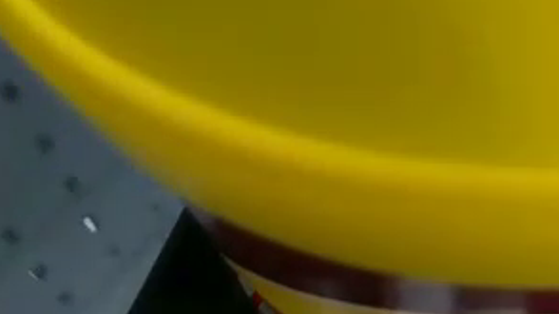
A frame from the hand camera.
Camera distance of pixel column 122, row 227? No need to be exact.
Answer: 27 centimetres
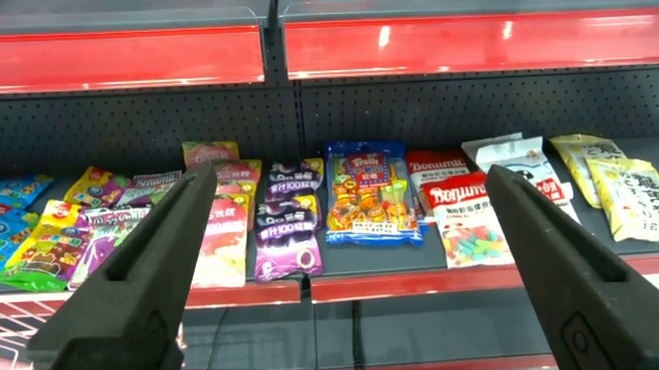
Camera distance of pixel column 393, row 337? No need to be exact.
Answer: 86 centimetres
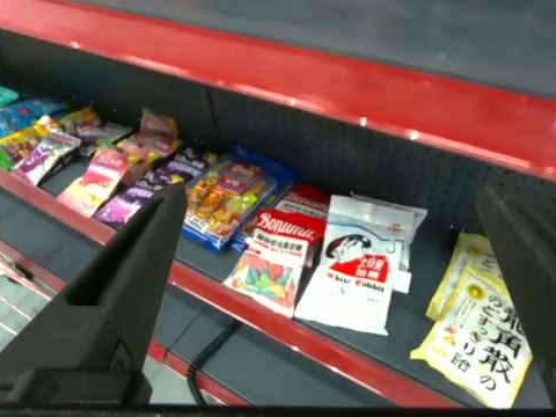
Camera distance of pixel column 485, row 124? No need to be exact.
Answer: 22 centimetres
